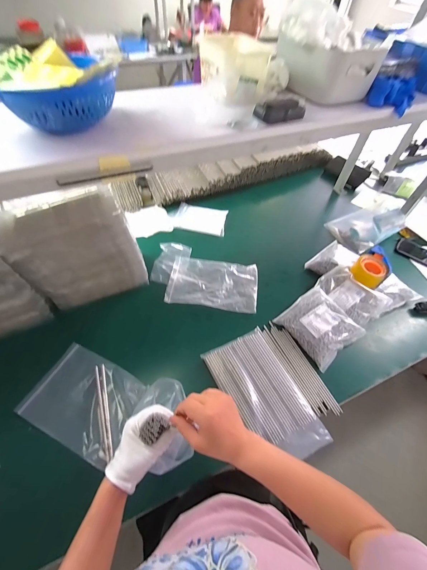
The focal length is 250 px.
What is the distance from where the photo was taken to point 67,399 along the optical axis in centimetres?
61.8

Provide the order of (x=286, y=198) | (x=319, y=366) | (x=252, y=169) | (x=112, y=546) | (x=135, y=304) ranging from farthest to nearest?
(x=286, y=198)
(x=252, y=169)
(x=135, y=304)
(x=319, y=366)
(x=112, y=546)

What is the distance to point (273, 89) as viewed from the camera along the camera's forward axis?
1.998ft

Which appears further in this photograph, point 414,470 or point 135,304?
point 414,470

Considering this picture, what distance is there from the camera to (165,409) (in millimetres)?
411

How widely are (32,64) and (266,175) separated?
0.912 meters

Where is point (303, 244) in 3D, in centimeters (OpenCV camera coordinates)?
(36.1, -16.2, 101.4)

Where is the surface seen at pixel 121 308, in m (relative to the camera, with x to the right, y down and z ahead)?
(-0.289, 0.075, 0.802)

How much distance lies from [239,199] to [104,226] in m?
0.760

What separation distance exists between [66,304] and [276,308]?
0.623m

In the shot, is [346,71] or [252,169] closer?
[346,71]

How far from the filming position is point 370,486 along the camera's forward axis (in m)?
1.304

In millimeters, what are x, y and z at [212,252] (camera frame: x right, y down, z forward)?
(-5, -122, 967)

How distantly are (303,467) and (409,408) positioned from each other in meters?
1.352

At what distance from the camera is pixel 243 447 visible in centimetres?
34.8

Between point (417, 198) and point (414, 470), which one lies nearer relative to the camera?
point (417, 198)

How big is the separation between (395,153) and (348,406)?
1.349 m

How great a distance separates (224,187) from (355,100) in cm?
58.2

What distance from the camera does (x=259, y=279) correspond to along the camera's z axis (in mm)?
873

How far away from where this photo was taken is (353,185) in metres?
1.152

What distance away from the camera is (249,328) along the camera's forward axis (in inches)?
29.60

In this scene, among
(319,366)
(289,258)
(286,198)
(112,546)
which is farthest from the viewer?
(286,198)

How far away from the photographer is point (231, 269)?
873 mm
